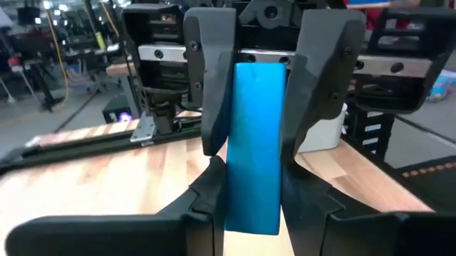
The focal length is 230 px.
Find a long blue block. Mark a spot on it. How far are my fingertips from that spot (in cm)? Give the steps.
Where the fingertips would meet: pixel (251, 170), depth ≈ 11.0 cm
Long blue block: pixel (255, 146), depth ≈ 10.0 cm
Forward = object depth - fingertip depth = 10.0 - 11.0 = -1.0 cm
Right of the fingertips ≈ 0.1 cm
Down from the fingertips ≈ -1.2 cm
Straight-line distance = √(forward² + right² + down²) = √((-1.0)² + 0.1² + (-1.2)²) = 1.6 cm
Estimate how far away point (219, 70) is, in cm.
10.3
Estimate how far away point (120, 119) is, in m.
2.092
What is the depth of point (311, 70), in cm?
9.9
